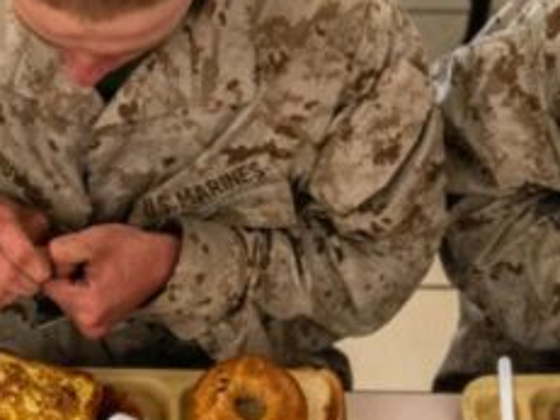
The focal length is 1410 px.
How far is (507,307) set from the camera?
2134 mm

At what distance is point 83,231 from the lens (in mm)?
1865

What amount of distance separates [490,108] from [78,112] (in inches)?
22.1

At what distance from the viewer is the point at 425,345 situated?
10.9 ft

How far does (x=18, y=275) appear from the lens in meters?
1.81

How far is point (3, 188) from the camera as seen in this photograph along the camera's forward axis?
1.98 m

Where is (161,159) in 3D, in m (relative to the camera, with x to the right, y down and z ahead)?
(-0.16, -0.07, 1.92)

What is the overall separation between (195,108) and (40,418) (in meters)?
0.45

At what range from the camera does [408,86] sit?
6.17ft

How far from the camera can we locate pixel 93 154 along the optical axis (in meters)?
1.90

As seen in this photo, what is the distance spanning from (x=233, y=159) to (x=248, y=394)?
344 mm

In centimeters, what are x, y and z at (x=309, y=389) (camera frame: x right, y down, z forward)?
(3, 23, 179)

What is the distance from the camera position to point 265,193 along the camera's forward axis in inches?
77.2

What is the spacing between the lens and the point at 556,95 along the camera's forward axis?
77.2 inches

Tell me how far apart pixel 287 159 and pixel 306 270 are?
0.17 metres

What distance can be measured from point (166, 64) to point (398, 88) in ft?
1.01

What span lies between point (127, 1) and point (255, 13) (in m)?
0.32

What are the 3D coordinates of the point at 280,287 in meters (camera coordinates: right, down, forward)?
(0.00, 0.11, 1.98)
